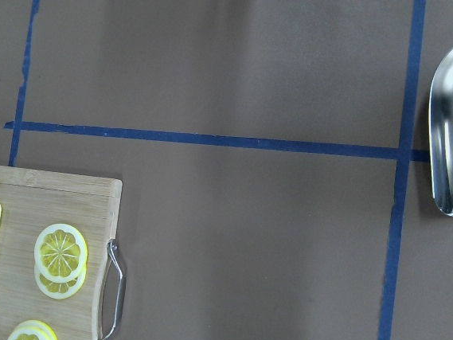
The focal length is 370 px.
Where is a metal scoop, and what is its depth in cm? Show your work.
Position in the image: (441, 91)
Endpoints: (441, 62), (441, 210)
Apparent span = 210 - 62 = 148 px
Actual span: about 11.7 cm
Depth = focal length * actual span / apparent span = 370 * 11.7 / 148 = 29.2 cm
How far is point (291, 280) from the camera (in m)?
0.336
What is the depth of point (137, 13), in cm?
39.2
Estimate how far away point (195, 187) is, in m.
0.364
